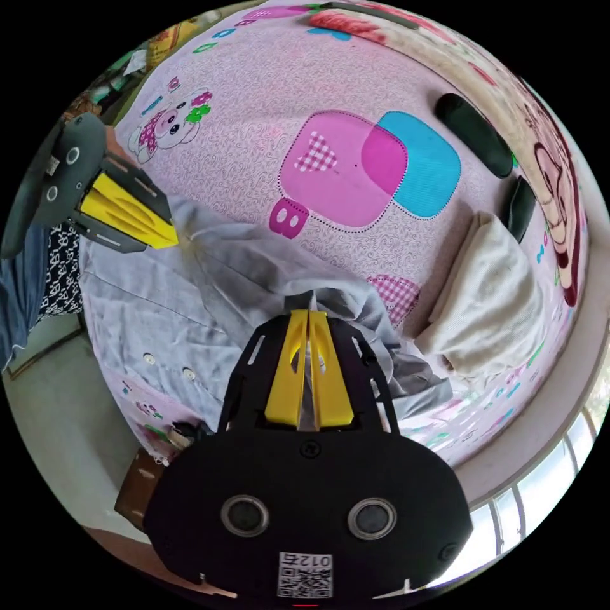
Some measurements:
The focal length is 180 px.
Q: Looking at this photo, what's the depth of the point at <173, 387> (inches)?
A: 11.3 inches
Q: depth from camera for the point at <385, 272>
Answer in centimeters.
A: 21.0 centimeters
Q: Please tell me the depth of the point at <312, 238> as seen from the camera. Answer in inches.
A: 7.7 inches
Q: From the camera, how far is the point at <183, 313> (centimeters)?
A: 22.8 centimeters
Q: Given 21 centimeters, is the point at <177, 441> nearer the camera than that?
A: No
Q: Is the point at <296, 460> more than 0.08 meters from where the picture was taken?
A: No
